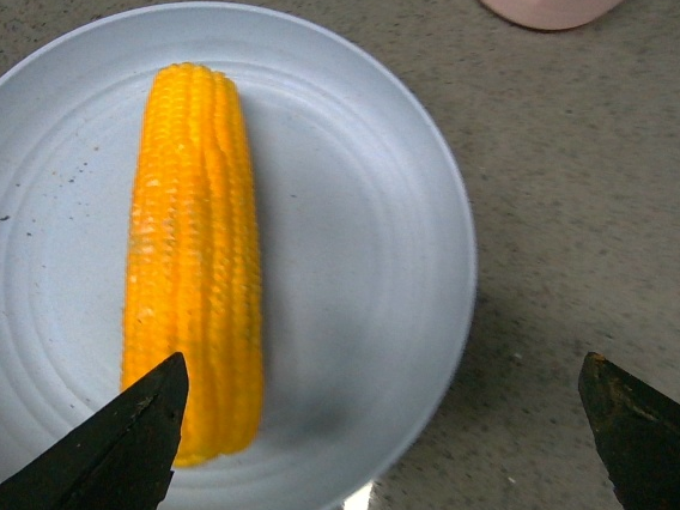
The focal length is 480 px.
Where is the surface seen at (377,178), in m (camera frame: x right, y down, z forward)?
(0.017, -0.035, 0.220)

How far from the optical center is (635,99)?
0.832 ft

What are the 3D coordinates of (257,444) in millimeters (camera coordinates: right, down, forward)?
(-33, 77, 192)

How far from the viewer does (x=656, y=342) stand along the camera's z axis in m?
0.223

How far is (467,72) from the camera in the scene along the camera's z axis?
0.815 ft

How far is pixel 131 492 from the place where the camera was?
0.078 m

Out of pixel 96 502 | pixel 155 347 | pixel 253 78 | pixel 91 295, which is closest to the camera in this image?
pixel 96 502

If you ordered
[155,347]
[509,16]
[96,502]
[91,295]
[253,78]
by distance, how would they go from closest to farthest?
[96,502], [155,347], [91,295], [253,78], [509,16]

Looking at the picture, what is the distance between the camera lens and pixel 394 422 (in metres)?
0.186

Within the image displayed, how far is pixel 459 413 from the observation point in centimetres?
20.9

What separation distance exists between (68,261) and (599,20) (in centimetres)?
29.9

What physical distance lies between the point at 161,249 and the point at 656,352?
22.3 cm

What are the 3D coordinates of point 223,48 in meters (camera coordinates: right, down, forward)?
(-0.053, -0.094, 0.216)

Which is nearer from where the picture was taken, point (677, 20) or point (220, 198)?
point (220, 198)

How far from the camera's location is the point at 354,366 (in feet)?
0.660

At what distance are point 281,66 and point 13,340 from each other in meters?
0.165

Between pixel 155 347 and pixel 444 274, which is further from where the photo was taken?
pixel 444 274

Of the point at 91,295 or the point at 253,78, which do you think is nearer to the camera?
the point at 91,295

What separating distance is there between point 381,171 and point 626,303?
133mm

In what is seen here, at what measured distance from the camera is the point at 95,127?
215 millimetres

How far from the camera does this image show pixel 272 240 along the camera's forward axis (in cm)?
21.2

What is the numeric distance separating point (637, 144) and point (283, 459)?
0.764 feet
